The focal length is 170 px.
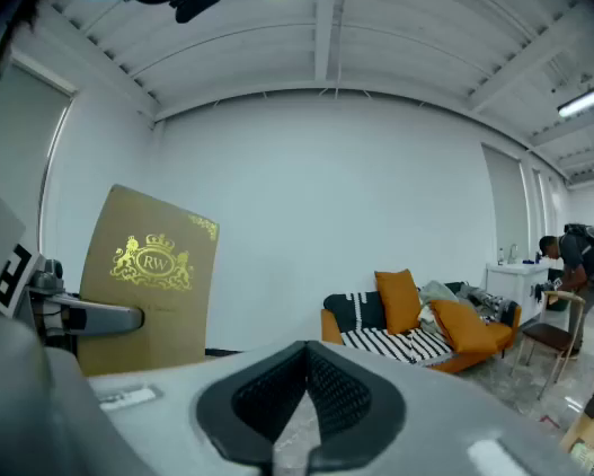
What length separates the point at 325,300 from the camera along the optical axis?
1352 mm

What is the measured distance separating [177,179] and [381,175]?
2.00 metres

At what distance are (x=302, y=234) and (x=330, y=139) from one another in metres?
0.95

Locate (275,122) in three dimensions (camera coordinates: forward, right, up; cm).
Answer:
(155.7, -22.2, 115.6)

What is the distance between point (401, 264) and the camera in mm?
1357

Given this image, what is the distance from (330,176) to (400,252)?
3.025 ft

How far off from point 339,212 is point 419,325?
44.97 inches

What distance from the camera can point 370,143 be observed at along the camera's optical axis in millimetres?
1479

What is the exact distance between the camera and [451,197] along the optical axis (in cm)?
137.5

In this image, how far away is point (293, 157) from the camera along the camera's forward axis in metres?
1.51

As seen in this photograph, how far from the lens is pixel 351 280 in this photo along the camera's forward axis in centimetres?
137.5

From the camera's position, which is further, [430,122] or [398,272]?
[430,122]

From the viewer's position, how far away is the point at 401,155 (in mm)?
1451

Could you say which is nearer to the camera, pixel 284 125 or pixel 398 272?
pixel 398 272

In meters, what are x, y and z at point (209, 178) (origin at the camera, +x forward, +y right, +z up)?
(1.535, -0.845, 0.579)

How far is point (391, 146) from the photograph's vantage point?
4.807 feet
